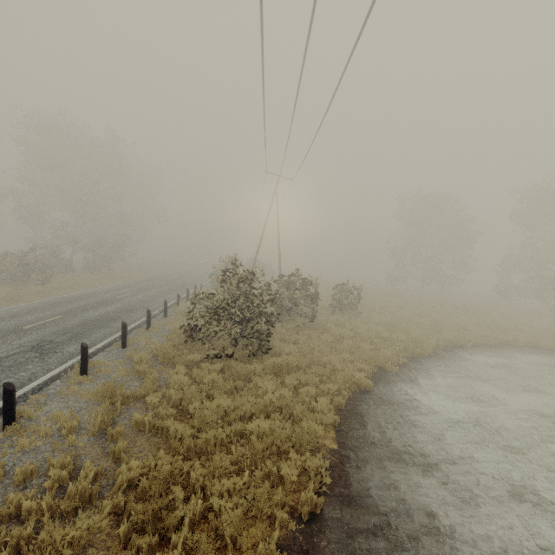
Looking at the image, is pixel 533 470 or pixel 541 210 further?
pixel 541 210

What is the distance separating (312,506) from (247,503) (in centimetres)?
117

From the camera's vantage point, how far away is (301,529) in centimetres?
453

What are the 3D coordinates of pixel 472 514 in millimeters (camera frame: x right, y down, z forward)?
(3642, 4437, 5191)

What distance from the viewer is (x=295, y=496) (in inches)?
202

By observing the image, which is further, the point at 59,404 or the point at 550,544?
the point at 59,404

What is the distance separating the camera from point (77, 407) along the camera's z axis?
22.8 feet

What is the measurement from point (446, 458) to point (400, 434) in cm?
109

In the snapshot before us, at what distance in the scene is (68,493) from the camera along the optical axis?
14.1 feet

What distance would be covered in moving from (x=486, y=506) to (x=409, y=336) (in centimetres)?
1051

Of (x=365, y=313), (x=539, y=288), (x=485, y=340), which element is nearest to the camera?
(x=485, y=340)

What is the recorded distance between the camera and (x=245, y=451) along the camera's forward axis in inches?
222

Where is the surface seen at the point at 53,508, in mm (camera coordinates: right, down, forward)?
(-3405, 3510, 4215)

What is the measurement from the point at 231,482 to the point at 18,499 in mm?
3175

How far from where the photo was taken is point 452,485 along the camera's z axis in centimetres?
585

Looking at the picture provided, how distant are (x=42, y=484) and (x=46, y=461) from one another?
0.93m

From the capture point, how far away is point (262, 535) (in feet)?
14.2

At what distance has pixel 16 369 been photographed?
8.13 metres

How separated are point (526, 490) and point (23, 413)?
11.3m

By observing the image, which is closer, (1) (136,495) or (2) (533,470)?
(1) (136,495)

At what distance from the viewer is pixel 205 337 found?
478 inches

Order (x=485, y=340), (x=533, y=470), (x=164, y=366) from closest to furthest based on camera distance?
1. (x=533, y=470)
2. (x=164, y=366)
3. (x=485, y=340)

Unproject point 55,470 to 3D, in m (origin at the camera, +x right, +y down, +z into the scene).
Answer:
(-3.84, 3.33, 4.79)
